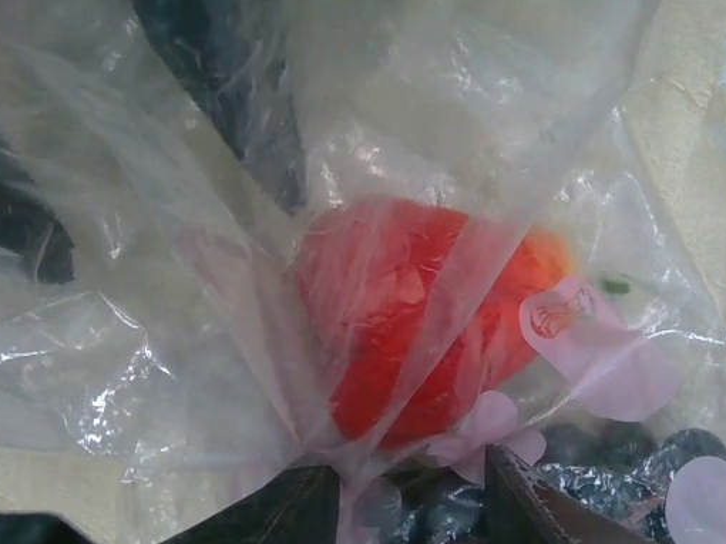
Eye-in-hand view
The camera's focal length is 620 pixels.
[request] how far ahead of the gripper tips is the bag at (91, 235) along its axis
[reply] 6.0 cm
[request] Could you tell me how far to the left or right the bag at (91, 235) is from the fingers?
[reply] 9.1 cm to the left
